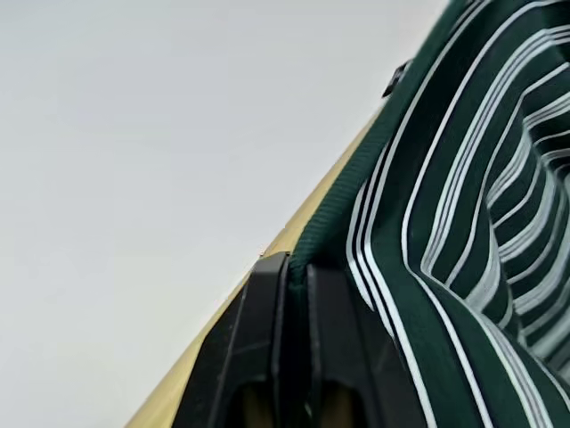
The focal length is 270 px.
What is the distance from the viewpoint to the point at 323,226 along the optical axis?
0.086 meters

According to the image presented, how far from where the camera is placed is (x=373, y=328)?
61mm

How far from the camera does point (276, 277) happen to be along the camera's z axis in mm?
71

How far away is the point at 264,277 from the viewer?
7.2 centimetres

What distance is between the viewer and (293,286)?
74mm
